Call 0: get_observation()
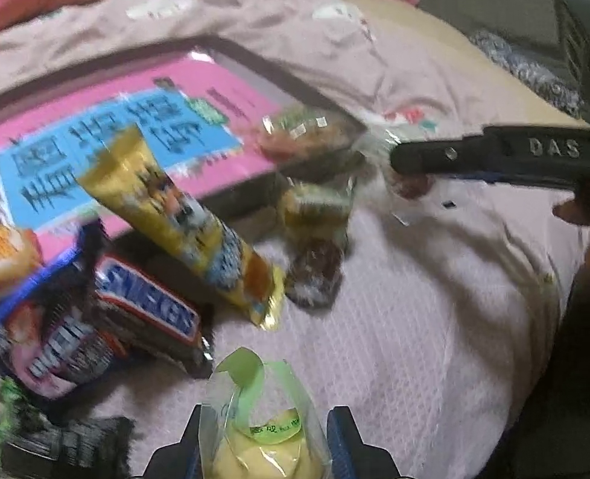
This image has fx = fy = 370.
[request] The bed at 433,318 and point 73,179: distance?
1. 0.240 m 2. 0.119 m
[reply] 1
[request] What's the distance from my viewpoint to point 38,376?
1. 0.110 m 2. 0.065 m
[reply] 1
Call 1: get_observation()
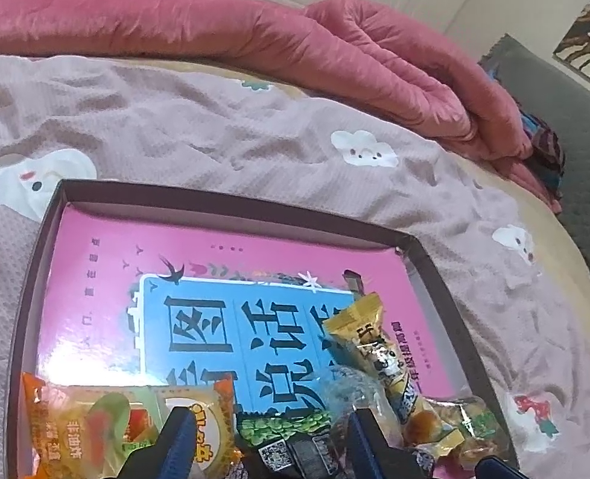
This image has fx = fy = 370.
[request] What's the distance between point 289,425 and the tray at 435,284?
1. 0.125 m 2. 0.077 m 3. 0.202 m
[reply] 3
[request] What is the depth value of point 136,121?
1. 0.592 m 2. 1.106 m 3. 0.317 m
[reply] 3
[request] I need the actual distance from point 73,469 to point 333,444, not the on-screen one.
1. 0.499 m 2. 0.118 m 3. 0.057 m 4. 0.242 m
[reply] 2
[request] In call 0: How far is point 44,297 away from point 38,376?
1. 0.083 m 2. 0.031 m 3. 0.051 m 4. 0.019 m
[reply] 2
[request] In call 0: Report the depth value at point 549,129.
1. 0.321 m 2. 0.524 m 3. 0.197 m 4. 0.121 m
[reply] 4
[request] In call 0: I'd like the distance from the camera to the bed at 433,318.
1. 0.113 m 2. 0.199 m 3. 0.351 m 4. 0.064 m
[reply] 2
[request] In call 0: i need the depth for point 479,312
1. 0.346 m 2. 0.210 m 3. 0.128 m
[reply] 2
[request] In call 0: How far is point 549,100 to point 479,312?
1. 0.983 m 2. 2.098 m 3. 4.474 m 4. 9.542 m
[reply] 1
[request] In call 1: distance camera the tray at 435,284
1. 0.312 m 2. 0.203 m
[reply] 1
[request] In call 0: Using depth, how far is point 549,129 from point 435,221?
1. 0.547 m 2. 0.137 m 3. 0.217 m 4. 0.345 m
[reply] 2
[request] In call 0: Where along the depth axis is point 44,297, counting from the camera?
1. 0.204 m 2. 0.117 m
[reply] 2
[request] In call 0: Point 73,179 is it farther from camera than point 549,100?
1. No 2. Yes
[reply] 1
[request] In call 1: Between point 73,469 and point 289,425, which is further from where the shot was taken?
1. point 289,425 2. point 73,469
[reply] 1
